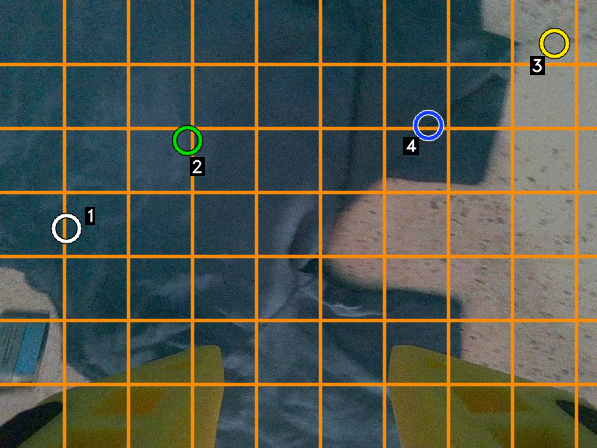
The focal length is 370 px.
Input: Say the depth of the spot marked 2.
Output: That's 0.263 m.
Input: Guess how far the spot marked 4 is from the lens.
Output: Roughly 0.195 m.
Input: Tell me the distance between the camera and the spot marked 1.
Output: Estimated at 0.337 m.
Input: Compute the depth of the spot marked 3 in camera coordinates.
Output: Close to 0.167 m.
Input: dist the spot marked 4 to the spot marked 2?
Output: approx 0.164 m
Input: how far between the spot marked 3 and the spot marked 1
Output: It comes to 0.385 m.
